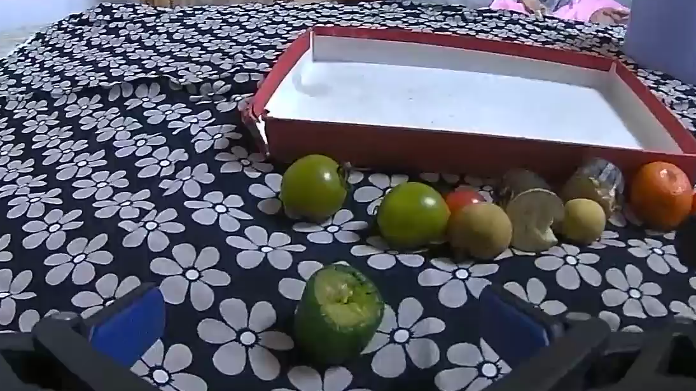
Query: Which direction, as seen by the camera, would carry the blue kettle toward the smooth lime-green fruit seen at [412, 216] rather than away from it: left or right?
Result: left
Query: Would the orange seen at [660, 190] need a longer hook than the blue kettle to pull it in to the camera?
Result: no
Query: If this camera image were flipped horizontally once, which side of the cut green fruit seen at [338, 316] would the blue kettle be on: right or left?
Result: left
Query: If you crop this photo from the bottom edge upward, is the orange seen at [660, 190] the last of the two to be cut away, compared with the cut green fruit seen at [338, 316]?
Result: yes
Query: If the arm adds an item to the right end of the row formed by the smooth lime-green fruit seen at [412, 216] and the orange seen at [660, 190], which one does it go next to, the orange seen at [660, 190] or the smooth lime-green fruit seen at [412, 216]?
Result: the orange
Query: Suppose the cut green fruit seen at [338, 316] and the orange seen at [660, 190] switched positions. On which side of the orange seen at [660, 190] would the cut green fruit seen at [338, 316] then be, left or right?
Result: right
